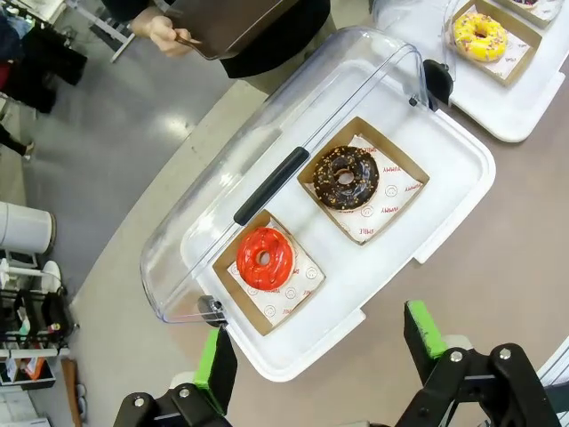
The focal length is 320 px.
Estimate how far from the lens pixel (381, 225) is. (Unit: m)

about 0.429 m

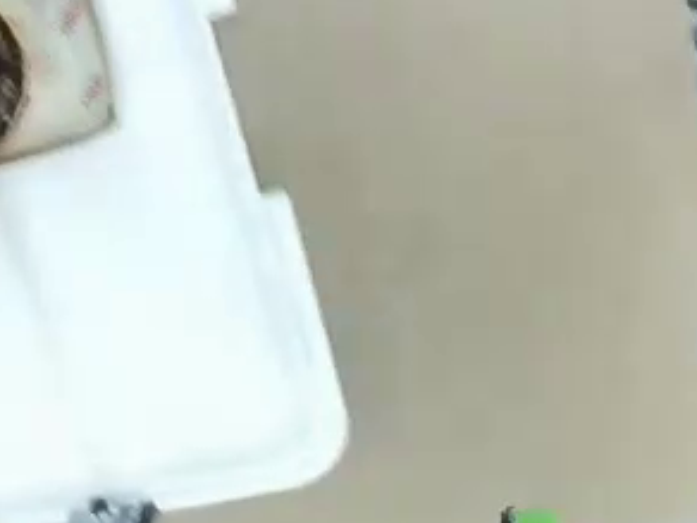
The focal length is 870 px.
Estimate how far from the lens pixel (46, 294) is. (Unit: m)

about 0.477 m

